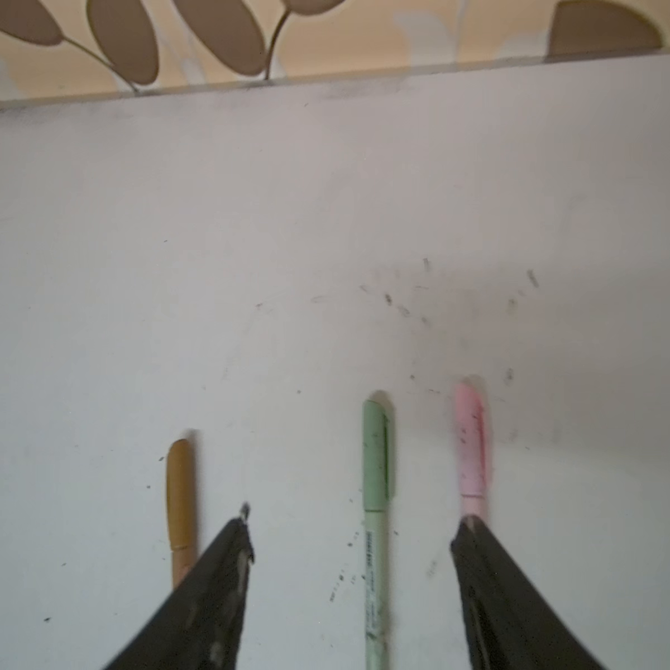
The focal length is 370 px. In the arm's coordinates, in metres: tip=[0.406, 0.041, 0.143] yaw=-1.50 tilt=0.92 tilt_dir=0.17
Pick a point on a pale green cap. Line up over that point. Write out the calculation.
Pale green cap: pixel (376, 453)
Going straight down, the gripper lands at: (377, 526)
Gap right in the image: about 0.002 m
Gap up in the image: about 0.037 m
Image right, in the arm's axes = (cos(yaw), sin(yaw)) = (cos(-1.50), sin(-1.50)) = (0.071, -0.997)
Image up, in the arm's axes = (-sin(yaw), cos(yaw)) = (0.997, 0.071)
Move = gap right * image right + gap up * image up = 0.002 * (0.071, -0.997) + 0.037 * (0.997, 0.071) = (0.037, 0.001) m
New position = tip + move = (0.406, 0.041) + (0.037, 0.001) = (0.443, 0.042) m
Distance to move = sqrt(0.037^2 + 0.001^2) = 0.037 m
Already lined up (within 0.02 m)? 0.037 >= 0.02, so no
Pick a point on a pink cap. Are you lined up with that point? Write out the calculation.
Pink cap: pixel (471, 441)
Going straight down, the gripper lands at: (377, 526)
Gap right in the image: about 0.055 m
Gap up in the image: about 0.041 m
Image right, in the arm's axes = (cos(yaw), sin(yaw)) = (cos(-1.50), sin(-1.50)) = (0.071, -0.997)
Image up, in the arm's axes = (-sin(yaw), cos(yaw)) = (0.997, 0.071)
Move = gap right * image right + gap up * image up = 0.055 * (0.071, -0.997) + 0.041 * (0.997, 0.071) = (0.045, -0.052) m
New position = tip + move = (0.406, 0.041) + (0.045, -0.052) = (0.451, -0.011) m
Distance to move = sqrt(0.045^2 + (-0.052)^2) = 0.069 m
Lined up (within 0.02 m)? 0.069 >= 0.02, so no
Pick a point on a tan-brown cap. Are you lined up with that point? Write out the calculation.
Tan-brown cap: pixel (179, 493)
Going straight down, the gripper lands at: (377, 526)
Gap right in the image: about -0.124 m
Gap up in the image: about 0.018 m
Image right, in the arm's axes = (cos(yaw), sin(yaw)) = (cos(-1.50), sin(-1.50)) = (0.071, -0.997)
Image up, in the arm's axes = (-sin(yaw), cos(yaw)) = (0.997, 0.071)
Move = gap right * image right + gap up * image up = -0.124 * (0.071, -0.997) + 0.018 * (0.997, 0.071) = (0.009, 0.125) m
New position = tip + move = (0.406, 0.041) + (0.009, 0.125) = (0.415, 0.166) m
Distance to move = sqrt(0.009^2 + 0.125^2) = 0.125 m
Lined up (within 0.02 m)? 0.125 >= 0.02, so no
